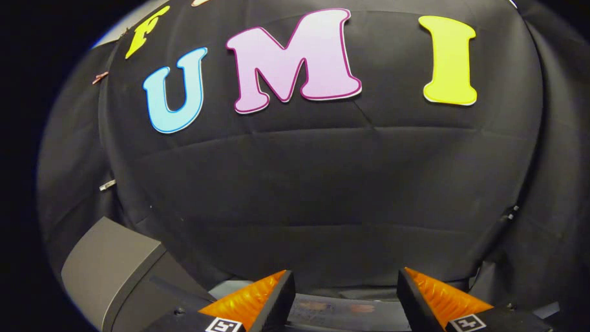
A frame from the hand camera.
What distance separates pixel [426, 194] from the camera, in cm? Maybe 54.4 centimeters.
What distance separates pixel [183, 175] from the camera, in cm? Maybe 77.9 centimeters.
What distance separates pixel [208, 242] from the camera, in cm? Maybe 93.0 centimeters.
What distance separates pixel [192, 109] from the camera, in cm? Maybe 64.6 centimeters.
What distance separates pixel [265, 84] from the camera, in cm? Maybe 55.4 centimeters.
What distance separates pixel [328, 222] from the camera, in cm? Maybe 68.5 centimeters.
